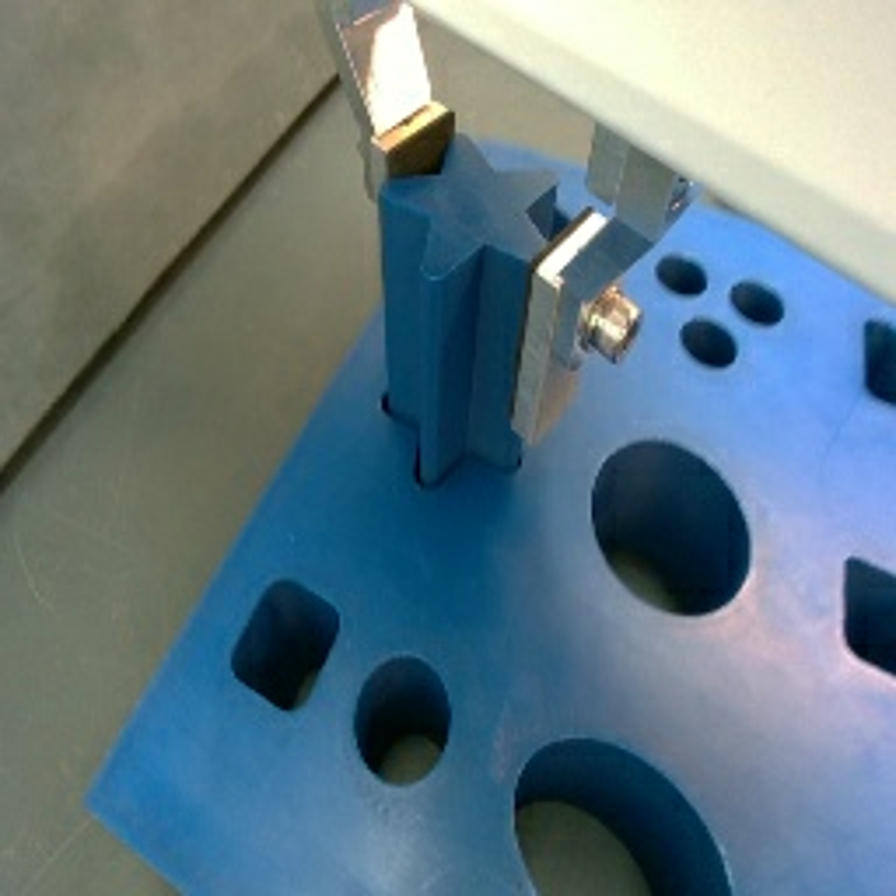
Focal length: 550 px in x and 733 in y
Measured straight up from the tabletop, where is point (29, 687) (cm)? 0.0 cm.
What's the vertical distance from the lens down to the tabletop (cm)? 18.3 cm.
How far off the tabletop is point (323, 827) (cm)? 5.5 cm.
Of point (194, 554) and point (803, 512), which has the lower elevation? Point (194, 554).
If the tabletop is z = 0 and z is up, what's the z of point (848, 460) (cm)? 4.9 cm.
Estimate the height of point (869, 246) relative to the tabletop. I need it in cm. 14.3 cm.
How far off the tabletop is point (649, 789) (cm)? 4.1 cm.
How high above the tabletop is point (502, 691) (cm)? 5.5 cm.
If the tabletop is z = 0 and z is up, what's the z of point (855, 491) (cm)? 4.9 cm.
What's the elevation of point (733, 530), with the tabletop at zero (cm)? 4.1 cm.
